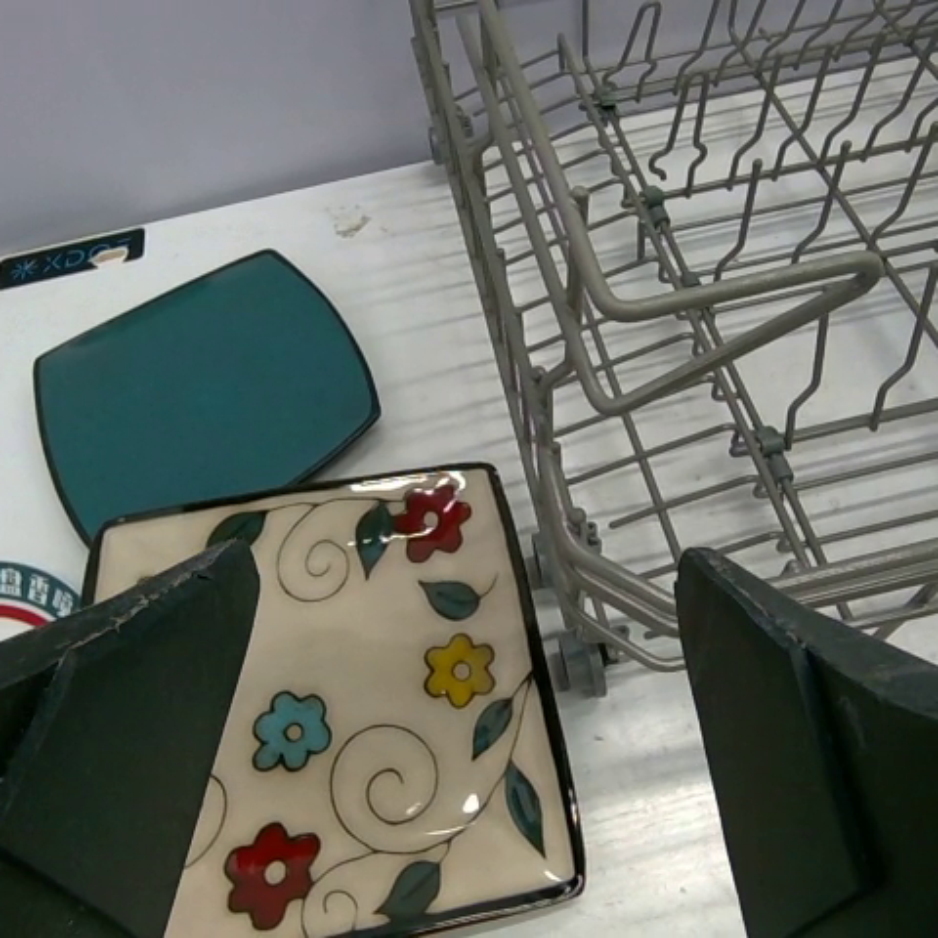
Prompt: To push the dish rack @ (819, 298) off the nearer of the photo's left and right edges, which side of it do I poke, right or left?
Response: left

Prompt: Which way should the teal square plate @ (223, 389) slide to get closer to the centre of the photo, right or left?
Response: right

